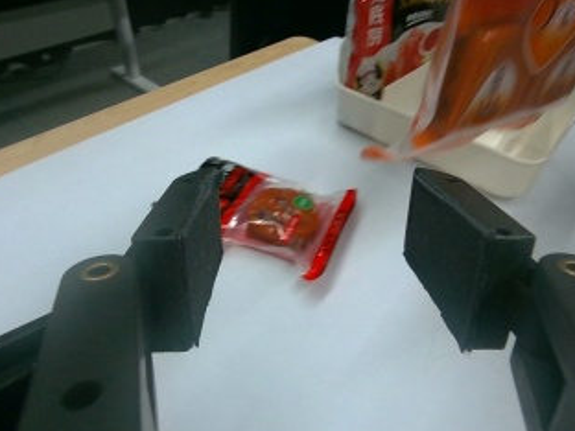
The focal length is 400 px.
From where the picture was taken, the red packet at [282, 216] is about 13 inches away.
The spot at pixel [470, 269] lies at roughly 3 inches from the camera.
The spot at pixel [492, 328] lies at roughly 3 inches from the camera.
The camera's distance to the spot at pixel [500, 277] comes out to 3 inches.
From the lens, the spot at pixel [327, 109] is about 19 inches away.
